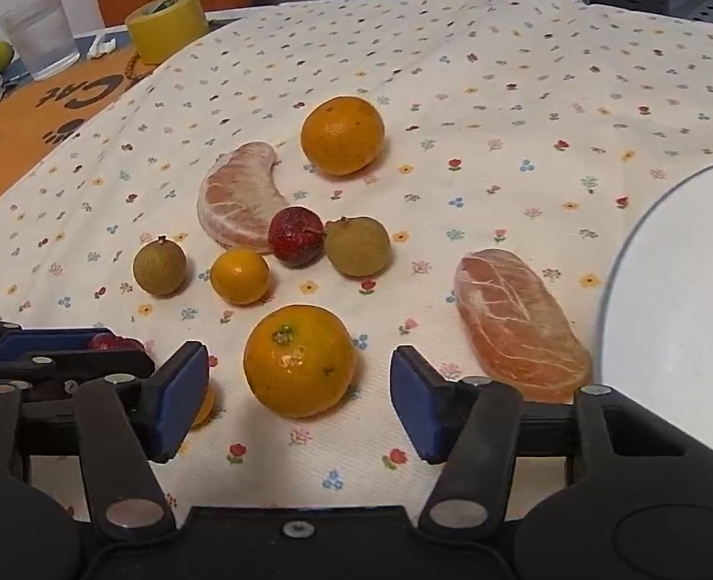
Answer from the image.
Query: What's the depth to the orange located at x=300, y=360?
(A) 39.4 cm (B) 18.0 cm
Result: B
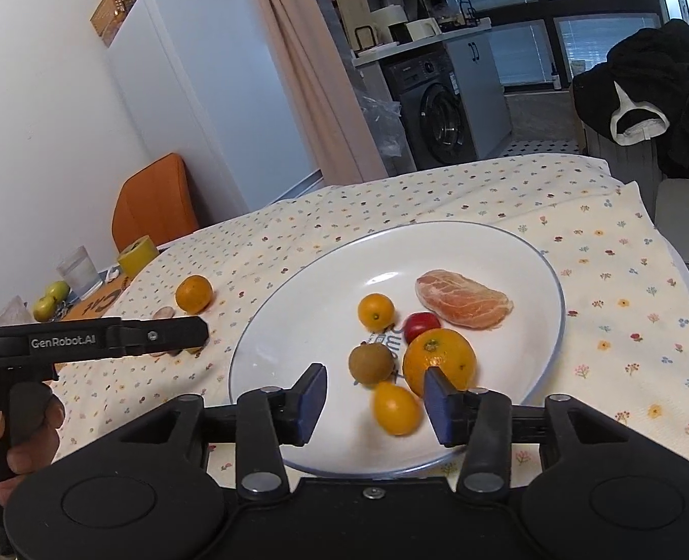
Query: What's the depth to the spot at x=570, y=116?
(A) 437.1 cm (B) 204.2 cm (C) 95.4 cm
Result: B
